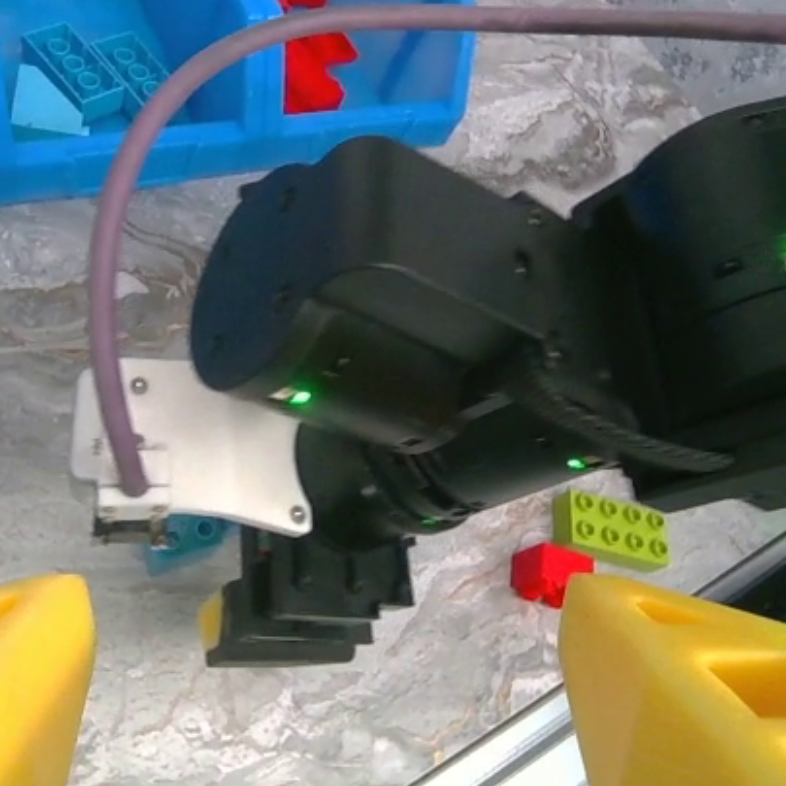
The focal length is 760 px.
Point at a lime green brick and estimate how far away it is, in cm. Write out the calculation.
Position in the image: (614, 532)
Endpoints: (554, 519), (666, 543)
Size in the image = √((666 − 554)² + (543 − 519)²) = 115 px
Actual size ≈ 6.6 cm
Distance from the camera = focal length × actual size ÷ size in the image = 760 × 6.6 ÷ 115 = 43.6 cm
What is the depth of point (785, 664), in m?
0.069
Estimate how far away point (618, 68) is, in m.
0.709
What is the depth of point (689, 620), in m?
0.076
